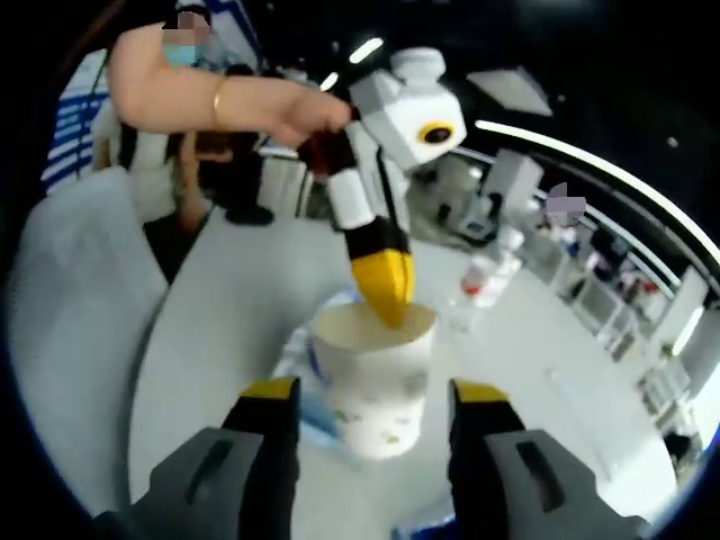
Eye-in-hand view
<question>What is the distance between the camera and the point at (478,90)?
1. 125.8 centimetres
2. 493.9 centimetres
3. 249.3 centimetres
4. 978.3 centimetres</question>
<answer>3.</answer>
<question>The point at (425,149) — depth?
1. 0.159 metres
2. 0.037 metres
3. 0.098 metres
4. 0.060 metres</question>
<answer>1.</answer>
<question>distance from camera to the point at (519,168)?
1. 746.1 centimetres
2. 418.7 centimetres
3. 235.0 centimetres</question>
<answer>2.</answer>
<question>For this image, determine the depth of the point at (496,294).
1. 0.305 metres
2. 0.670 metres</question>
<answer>1.</answer>
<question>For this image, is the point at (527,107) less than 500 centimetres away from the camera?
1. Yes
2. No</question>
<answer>1.</answer>
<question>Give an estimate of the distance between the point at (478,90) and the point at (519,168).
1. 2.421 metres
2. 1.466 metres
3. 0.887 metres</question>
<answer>1.</answer>
